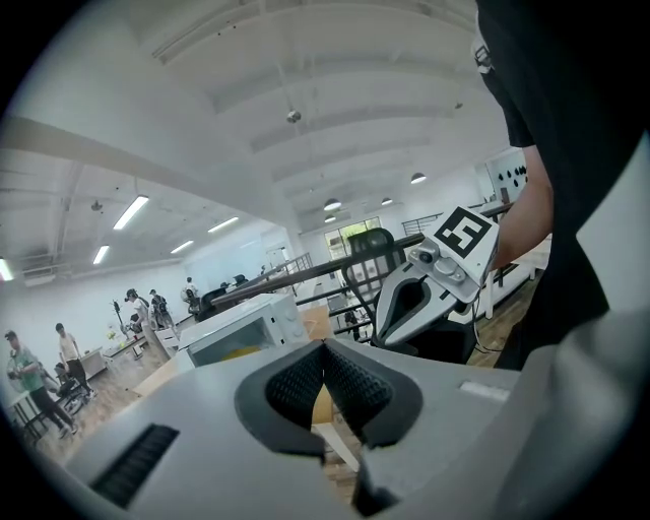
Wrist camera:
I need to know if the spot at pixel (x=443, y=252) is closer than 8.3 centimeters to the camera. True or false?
False
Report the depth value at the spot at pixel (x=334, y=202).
It's roughly 432.0 centimeters from the lens.
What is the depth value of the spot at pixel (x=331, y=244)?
That's 643.6 centimeters.
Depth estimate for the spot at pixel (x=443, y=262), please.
That's 15.6 centimeters.
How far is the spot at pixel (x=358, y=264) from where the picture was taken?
Estimated at 93.7 centimeters.
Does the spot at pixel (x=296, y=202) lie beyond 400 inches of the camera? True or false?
False
